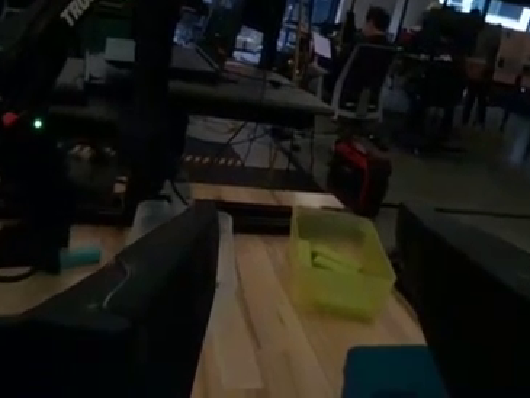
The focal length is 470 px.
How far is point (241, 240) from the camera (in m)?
0.726
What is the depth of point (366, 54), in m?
3.517
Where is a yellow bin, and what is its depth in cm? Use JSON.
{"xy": [343, 275], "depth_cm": 57.9}
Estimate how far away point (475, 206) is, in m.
3.478
